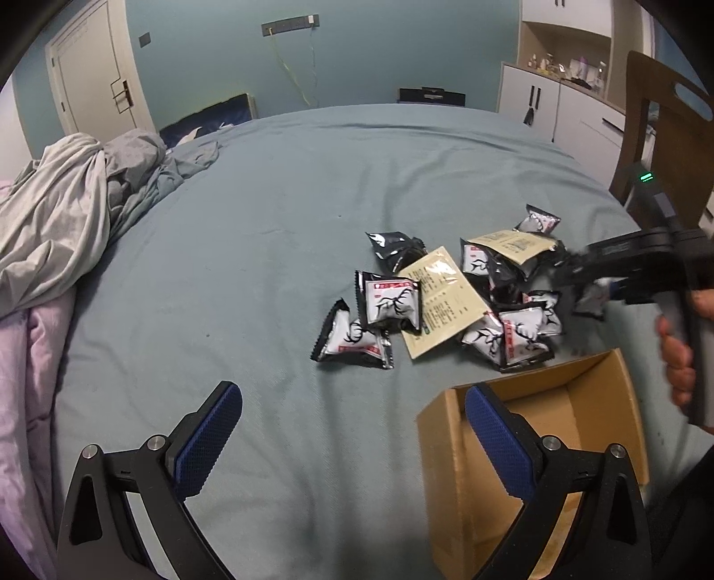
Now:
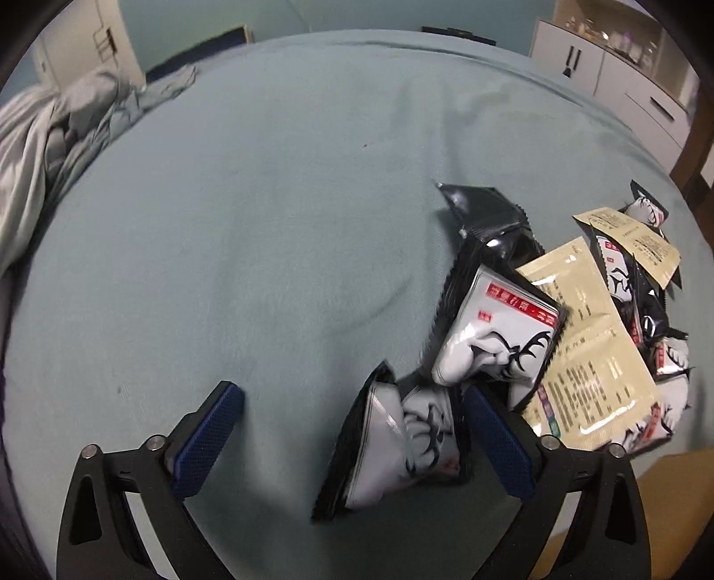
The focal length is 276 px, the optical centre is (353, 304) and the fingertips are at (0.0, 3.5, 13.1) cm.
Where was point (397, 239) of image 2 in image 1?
[352, 262]
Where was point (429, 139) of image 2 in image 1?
[374, 209]
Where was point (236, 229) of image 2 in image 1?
[272, 260]
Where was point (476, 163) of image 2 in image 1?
[401, 218]
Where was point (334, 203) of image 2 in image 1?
[321, 247]
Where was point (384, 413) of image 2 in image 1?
[342, 319]
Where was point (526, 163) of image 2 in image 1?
[437, 212]
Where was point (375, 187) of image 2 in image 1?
[342, 238]
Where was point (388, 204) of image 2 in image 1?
[348, 246]
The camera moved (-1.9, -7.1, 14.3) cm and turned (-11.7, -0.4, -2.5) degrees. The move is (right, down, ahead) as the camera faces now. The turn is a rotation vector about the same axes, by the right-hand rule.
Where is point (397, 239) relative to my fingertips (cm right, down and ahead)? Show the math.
Same point in image 1: (352, 262)
Lens distortion: small
Corrected for the turn = (352, 262) rotated by (11.7, 0.4, 2.5) degrees = (357, 202)
Shift in x = 357 - 397 = -40 px
Pixels from centre = 357 - 353 = 4 px
Depth = (focal length · move right - pixels from centre · move ahead) / shift = (276 · (-1.9) - 4 · 14.3) / (-40) = (-524.4 - 57.2) / (-40) = -581.6 / (-40) = 14.5 cm
Right of the camera = (x - centre x) · depth / focal length = (397 - 353) · 14.5 / 276 = 2.3 cm
Down from the camera = (y - centre y) · depth / focal length = (239 - 304) · 14.5 / 276 = -3.4 cm
Offset = (right, down, depth) - fingertips = (2.3, -3.4, 14.5) - (0.0, 3.5, 13.1) = (2.3, -6.9, 1.4) cm
Between the fingers? no
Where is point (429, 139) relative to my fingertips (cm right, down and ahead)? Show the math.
Same point in image 1: (374, 209)
Lens distortion: too large to triangulate
Depth by eye ≈ 17.8 cm
Right of the camera ≈ 5.8 cm
Down from the camera ≈ -12.6 cm
Offset = (right, down, depth) - fingertips = (5.8, -12.6, 17.8) - (0.0, 3.5, 13.1) = (5.8, -16.1, 4.7) cm
Between the fingers? no
